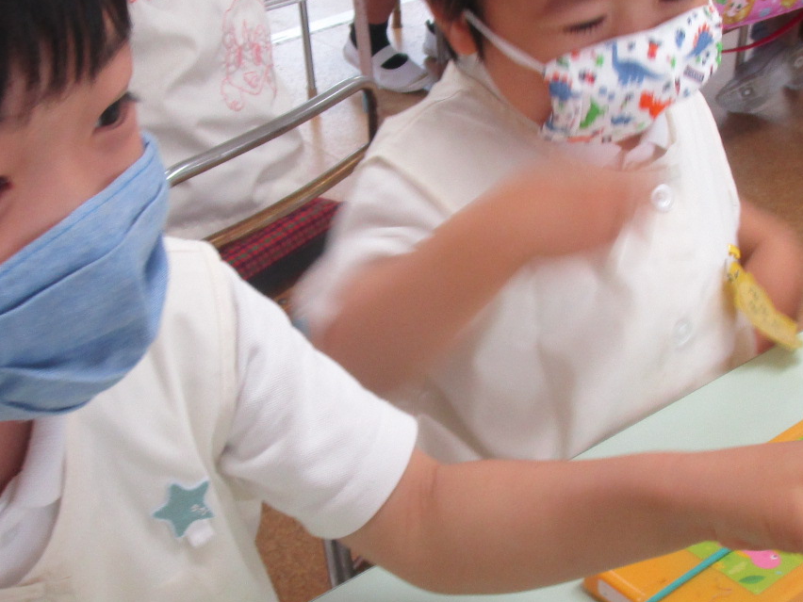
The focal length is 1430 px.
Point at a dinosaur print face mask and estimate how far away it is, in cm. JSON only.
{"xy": [622, 76], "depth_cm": 67.1}
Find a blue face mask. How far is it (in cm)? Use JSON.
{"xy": [30, 307], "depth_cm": 43.5}
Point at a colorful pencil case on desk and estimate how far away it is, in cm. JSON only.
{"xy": [742, 579], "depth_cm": 53.4}
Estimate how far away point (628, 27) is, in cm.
66.7
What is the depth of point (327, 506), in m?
0.558
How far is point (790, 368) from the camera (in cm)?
66.0
